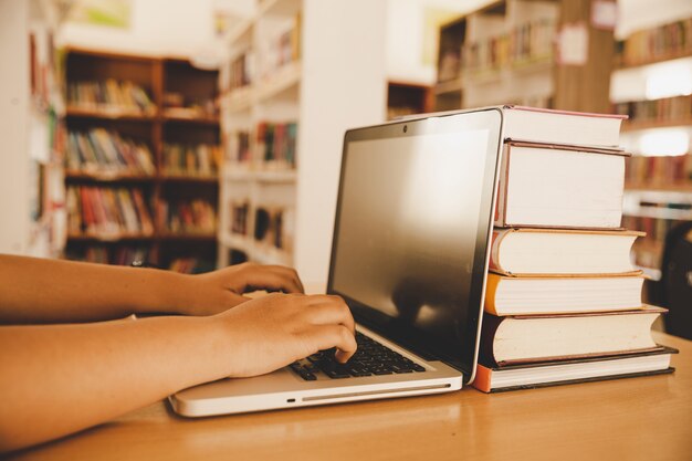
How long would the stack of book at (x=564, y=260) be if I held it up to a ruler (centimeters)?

Maybe 21.7 centimeters.

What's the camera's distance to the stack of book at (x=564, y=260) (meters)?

Maybe 0.744 meters.

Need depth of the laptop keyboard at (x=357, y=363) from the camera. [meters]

About 0.716 meters from the camera.

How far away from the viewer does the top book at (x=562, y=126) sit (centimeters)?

I'd say 74.7 centimeters.

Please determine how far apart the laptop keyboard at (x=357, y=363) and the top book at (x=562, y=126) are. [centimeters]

roughly 25.2 centimeters

